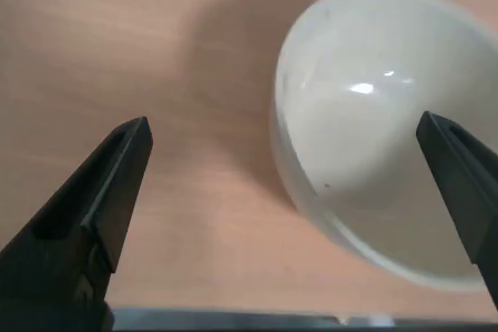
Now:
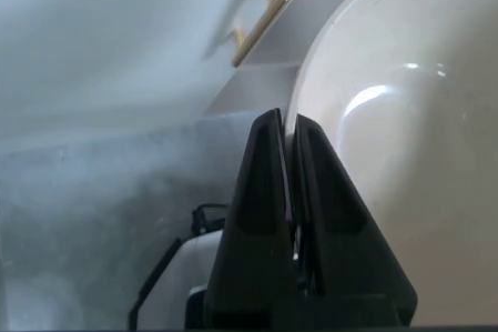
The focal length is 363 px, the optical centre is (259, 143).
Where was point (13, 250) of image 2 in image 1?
out of view
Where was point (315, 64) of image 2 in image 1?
moved
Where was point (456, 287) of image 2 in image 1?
out of view
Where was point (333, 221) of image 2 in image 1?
on the gripper
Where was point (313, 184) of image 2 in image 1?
on the gripper
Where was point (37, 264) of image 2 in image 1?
out of view
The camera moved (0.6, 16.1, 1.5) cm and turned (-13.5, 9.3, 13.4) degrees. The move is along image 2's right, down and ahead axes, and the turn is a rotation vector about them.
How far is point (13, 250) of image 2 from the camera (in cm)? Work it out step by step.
Match in image 1: out of view, so can't triangulate
Depth by eye: about 76.2 cm
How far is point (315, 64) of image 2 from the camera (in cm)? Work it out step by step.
Match in image 1: it moved, so can't triangulate
Depth by eye: about 12.1 cm
